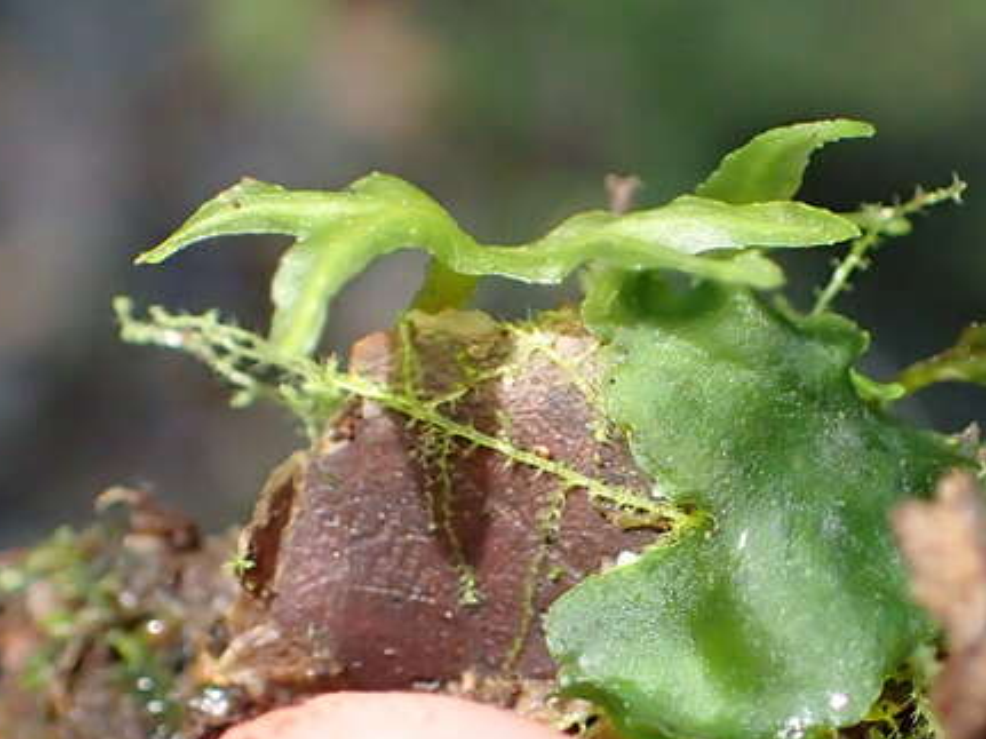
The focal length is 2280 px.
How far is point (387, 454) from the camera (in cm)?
7.4
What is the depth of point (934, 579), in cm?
5.7
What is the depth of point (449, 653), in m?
0.075
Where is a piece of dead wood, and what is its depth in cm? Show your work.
Pixel: (433, 518)
Endpoints: (255, 696), (593, 339)
Span in pixels = √((593 − 255)² + (696 − 339)²) = 492 px
Real span ≈ 1.6 cm
Distance from the camera = focal length × real span ÷ span in pixels = 2280 × 1.6 ÷ 492 = 7.4 cm
